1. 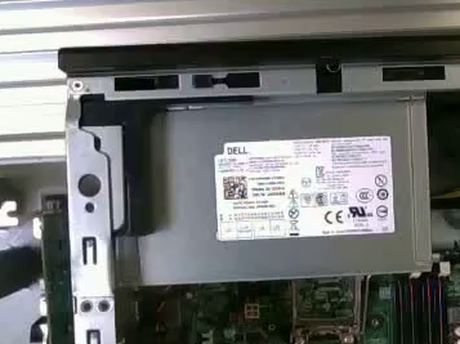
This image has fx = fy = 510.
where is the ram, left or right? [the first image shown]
right
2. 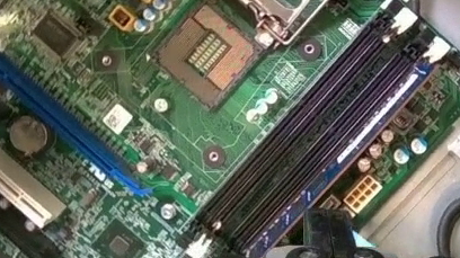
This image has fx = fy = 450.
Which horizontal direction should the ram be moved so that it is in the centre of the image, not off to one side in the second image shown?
left
